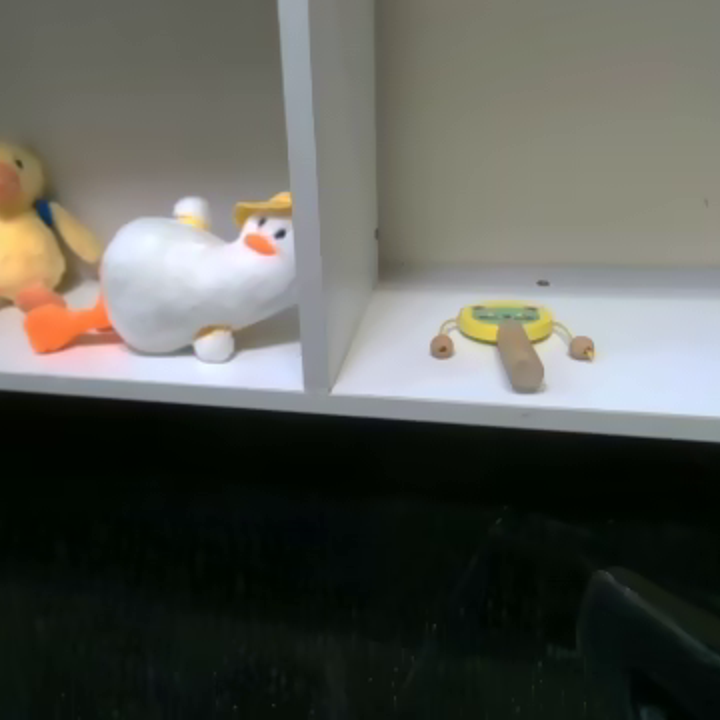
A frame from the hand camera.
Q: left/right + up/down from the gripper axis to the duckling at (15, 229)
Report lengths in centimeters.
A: The alignment correction needed for the duckling at (15, 229) in the gripper's own frame is 19.2 cm to the left and 5.6 cm down.
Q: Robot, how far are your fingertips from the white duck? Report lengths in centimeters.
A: Distance from the fingertips to the white duck: 25.7 cm.
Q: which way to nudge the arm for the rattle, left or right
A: Relative to the end effector, the rattle falls on the right.
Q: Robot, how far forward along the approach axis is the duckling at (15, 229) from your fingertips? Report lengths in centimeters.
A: In the pointing direction, the distance still to close between the jaws and the duckling at (15, 229) is 36.3 cm.
